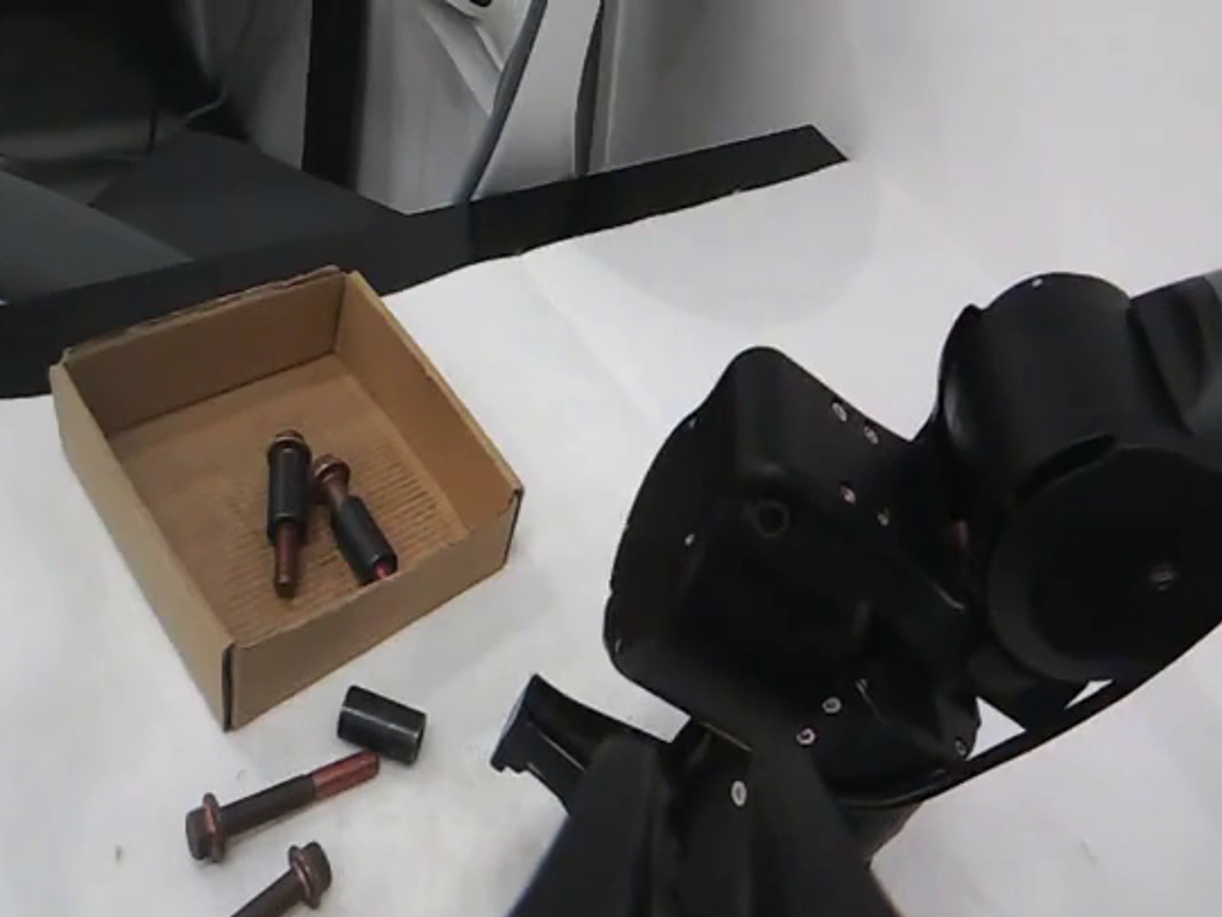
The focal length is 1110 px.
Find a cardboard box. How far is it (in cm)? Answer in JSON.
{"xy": [455, 433], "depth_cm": 49.3}
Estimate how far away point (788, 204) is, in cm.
79.6
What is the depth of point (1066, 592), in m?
0.246
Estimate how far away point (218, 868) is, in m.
0.368
